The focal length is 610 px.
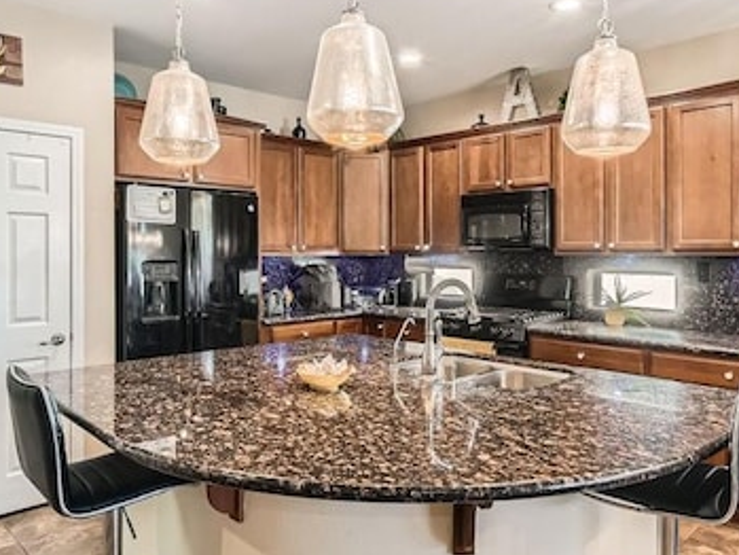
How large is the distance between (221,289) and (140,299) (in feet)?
1.80

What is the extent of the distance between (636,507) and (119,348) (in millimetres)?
3020

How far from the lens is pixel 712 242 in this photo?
3329 mm

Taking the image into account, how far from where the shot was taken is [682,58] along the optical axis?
3.71 meters

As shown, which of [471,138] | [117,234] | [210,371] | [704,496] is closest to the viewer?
[704,496]

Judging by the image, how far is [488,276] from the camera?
4.82 metres

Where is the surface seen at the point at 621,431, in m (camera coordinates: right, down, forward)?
(0.66, 0.40, 1.57)

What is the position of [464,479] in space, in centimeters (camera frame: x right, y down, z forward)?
(20, 41, 124)

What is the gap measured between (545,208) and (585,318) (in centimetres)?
84

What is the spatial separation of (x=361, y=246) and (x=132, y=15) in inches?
95.9

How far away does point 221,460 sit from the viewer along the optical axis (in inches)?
54.1

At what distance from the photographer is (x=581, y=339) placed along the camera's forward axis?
3562 mm

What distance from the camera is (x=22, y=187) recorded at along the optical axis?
3355mm

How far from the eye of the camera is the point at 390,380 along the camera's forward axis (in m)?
2.20

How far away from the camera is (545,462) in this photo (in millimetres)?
1332

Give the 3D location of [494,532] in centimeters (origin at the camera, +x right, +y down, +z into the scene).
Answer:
(34, 68, 164)

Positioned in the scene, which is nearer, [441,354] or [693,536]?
[441,354]

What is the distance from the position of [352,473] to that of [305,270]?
13.2ft

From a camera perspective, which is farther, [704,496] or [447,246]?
[447,246]

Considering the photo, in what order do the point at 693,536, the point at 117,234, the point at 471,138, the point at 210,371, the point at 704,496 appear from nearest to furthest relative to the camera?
the point at 704,496
the point at 210,371
the point at 693,536
the point at 117,234
the point at 471,138

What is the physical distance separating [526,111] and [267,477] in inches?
145

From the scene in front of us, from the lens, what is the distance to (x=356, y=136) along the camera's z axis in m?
1.95

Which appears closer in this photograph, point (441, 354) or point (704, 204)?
point (441, 354)
